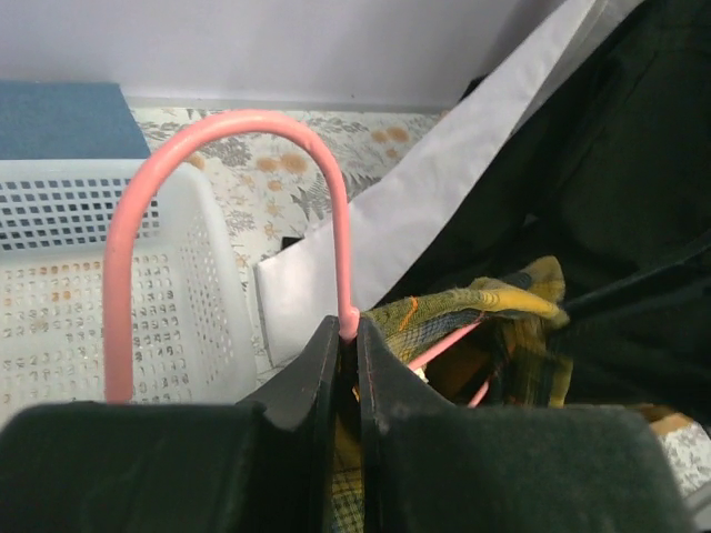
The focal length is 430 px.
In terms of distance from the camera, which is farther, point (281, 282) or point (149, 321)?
point (281, 282)

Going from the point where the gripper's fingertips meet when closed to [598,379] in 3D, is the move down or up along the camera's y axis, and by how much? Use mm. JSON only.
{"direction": "down", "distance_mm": 35}

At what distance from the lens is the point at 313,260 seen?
20.22 inches

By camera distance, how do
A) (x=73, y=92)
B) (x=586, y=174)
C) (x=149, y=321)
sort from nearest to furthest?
(x=586, y=174)
(x=149, y=321)
(x=73, y=92)

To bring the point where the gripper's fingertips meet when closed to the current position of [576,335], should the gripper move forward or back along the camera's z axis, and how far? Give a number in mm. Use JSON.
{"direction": "forward", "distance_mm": 59}

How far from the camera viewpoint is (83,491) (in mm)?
30

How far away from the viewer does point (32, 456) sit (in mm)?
32

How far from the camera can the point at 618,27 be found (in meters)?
0.329

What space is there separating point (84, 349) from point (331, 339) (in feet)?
1.283

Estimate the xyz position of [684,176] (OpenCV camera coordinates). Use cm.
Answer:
(30.0, -8.9, 39.1)

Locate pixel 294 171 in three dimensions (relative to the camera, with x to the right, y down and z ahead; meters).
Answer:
(-0.091, -0.146, 0.623)

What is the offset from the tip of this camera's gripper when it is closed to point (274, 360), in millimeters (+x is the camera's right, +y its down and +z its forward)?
(-85, 75, 311)

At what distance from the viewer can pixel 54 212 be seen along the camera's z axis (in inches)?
16.24

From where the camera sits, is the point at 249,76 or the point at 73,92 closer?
the point at 73,92

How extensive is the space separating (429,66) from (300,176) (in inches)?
13.28

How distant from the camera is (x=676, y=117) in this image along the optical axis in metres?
0.356

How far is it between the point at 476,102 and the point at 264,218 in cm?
29.5

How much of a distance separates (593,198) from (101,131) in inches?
21.69

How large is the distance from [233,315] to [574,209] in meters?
0.320

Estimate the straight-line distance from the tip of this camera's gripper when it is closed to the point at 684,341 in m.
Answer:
0.154

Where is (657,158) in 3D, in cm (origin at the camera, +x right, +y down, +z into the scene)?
(26.4, -10.1, 37.6)

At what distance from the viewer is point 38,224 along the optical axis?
415mm

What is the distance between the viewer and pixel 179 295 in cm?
46.8

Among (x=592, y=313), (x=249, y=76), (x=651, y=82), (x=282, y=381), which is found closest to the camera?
(x=282, y=381)

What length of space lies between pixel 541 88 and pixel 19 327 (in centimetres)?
52.1

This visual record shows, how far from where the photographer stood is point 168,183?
1.429 feet

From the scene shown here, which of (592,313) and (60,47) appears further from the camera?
(60,47)
